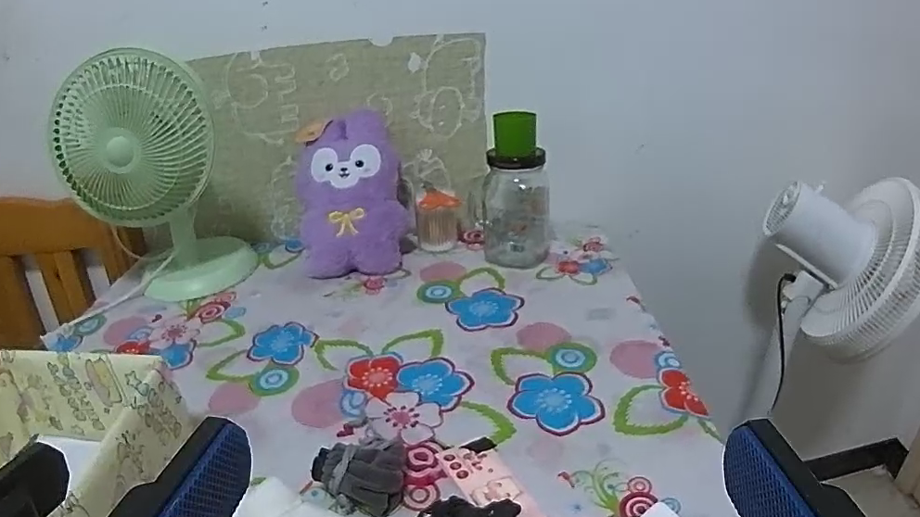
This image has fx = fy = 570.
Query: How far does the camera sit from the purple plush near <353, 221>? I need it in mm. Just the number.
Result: 681
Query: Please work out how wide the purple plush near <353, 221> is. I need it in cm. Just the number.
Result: 12.9
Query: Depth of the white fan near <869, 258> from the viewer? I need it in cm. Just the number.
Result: 66.3
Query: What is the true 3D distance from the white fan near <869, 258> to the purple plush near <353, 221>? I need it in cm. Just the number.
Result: 69.2
